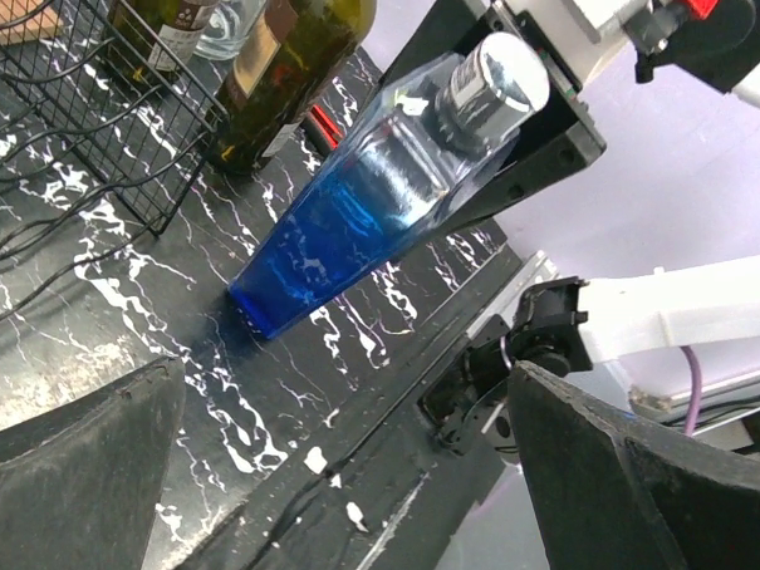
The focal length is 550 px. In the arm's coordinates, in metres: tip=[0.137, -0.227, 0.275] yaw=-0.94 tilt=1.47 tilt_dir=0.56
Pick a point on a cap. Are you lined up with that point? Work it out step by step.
Cap: pixel (498, 87)
Spot straight below the gripper: (97, 522)
Error right in the picture ≈ 0.041 m
Error up in the picture ≈ 0.115 m
Picture right, in the arm's axes = (cos(yaw), sin(yaw)) = (cos(-0.94), sin(-0.94)) = (0.590, -0.808)
Picture up, in the arm's axes = (-sin(yaw), cos(yaw)) = (0.808, 0.590)
Move = error right * picture right + error up * picture up = 0.041 * (0.590, -0.808) + 0.115 * (0.808, 0.590) = (0.117, 0.035) m
New position = tip + move = (0.137, -0.227) + (0.117, 0.035) = (0.254, -0.192) m
Distance to move = sqrt(0.117^2 + 0.035^2) = 0.122 m
Lined up (within 0.02 m)? 0.122 >= 0.02, so no
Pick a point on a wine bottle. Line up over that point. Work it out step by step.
Wine bottle: pixel (172, 30)
Spot straight below the gripper: (97, 522)
Error right in the picture ≈ -0.052 m (measured parallel to the ground, though from here the point appears right of the landing spot)
Error up in the picture ≈ 0.363 m
Picture right, in the arm's axes = (cos(yaw), sin(yaw)) = (cos(-0.94), sin(-0.94)) = (0.590, -0.808)
Picture up, in the arm's axes = (-sin(yaw), cos(yaw)) = (0.808, 0.590)
Move = error right * picture right + error up * picture up = -0.052 * (0.590, -0.808) + 0.363 * (0.808, 0.590) = (0.263, 0.256) m
New position = tip + move = (0.137, -0.227) + (0.263, 0.256) = (0.400, 0.029) m
Distance to move = sqrt(0.263^2 + 0.256^2) = 0.367 m
Lined up before the move (within 0.02 m)? 0.367 >= 0.02, so no
